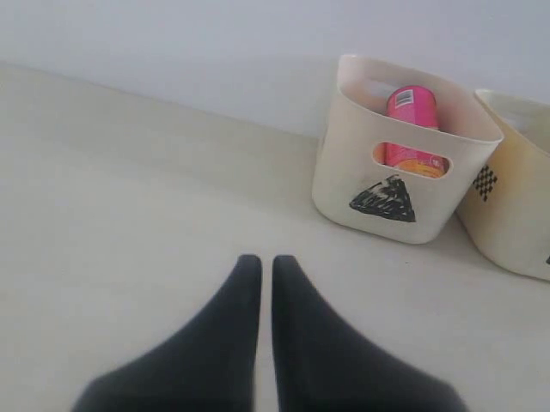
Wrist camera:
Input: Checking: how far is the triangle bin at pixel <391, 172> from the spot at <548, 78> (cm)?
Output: ~35.1 centimeters
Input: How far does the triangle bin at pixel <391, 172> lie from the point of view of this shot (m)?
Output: ~0.435 meters
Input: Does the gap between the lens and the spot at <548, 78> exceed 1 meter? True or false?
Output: false
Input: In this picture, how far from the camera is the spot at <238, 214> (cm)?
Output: ~46.3 centimeters
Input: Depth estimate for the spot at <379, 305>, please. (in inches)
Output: ~15.5 inches
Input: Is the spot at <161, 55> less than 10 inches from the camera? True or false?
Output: false
